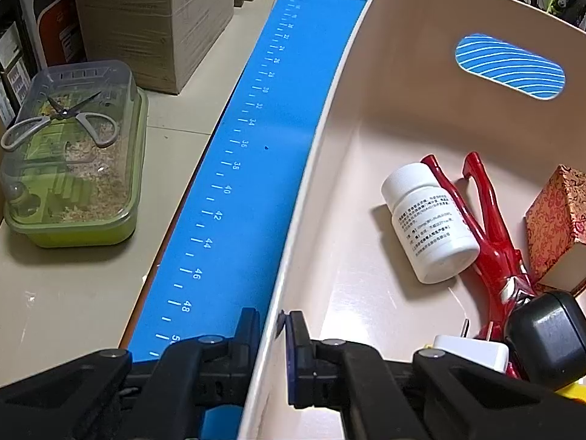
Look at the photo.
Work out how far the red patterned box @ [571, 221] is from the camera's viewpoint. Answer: 8.1 in
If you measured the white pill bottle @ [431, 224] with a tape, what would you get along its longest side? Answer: 2.6 in
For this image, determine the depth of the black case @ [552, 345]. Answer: 7.0 in
